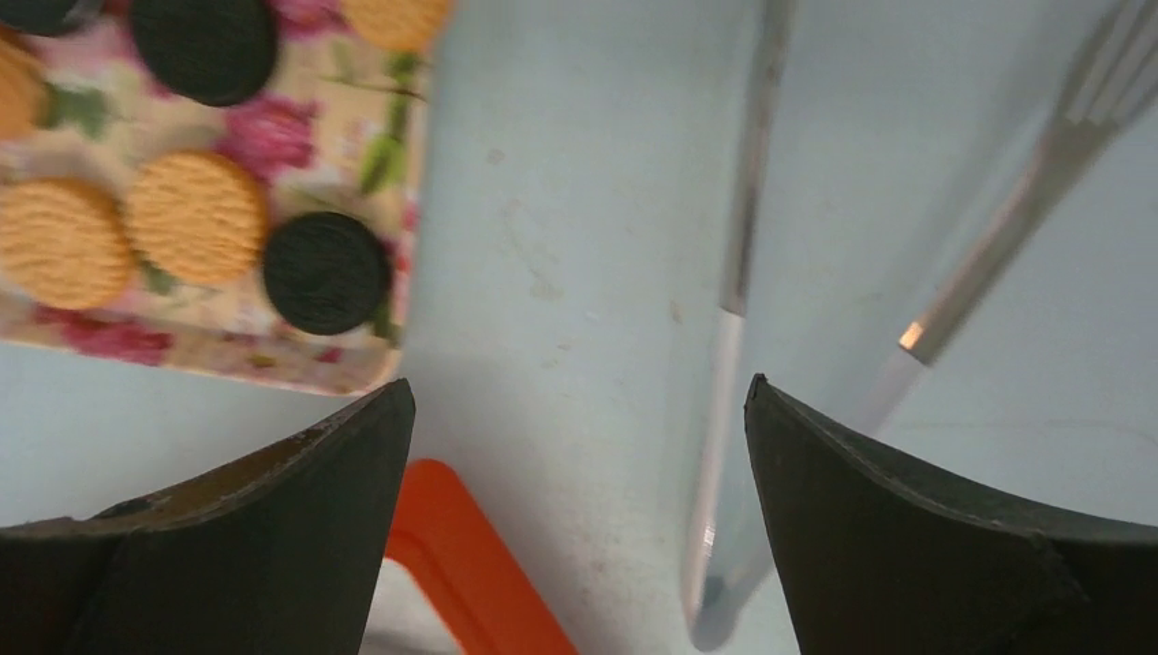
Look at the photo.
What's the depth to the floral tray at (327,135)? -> 20.9 cm.
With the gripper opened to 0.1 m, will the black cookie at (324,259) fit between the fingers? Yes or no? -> Yes.
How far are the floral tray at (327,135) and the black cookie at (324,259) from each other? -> 4.4 cm.
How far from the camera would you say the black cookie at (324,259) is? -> 21.0 cm.
